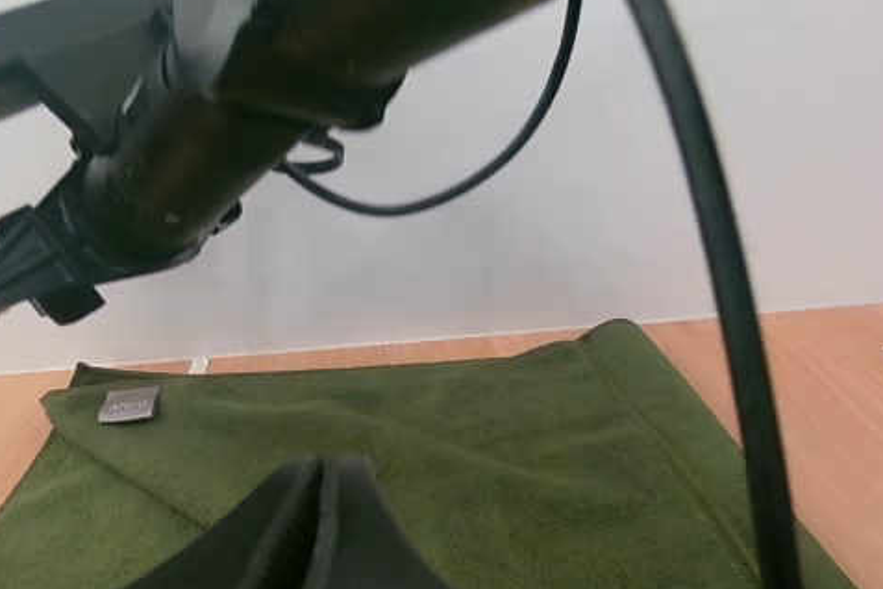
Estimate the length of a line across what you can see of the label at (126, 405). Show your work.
Physical span ≈ 3.3 cm
Opposite edges: (101, 408), (156, 402)
Span in pixels = √((156 - 101)² + (408 - 402)²) = 55 px
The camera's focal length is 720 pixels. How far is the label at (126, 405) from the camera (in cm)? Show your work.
Depth = focal length · physical span / span in pixels = 720 · 3.3 / 55 = 43.2 cm
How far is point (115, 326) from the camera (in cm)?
49.5
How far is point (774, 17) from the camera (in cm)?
41.3
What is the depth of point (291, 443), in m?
0.40
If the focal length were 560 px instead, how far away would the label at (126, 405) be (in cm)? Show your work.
Depth = focal length · physical span / span in pixels = 560 · 3.3 / 55 = 33.6 cm
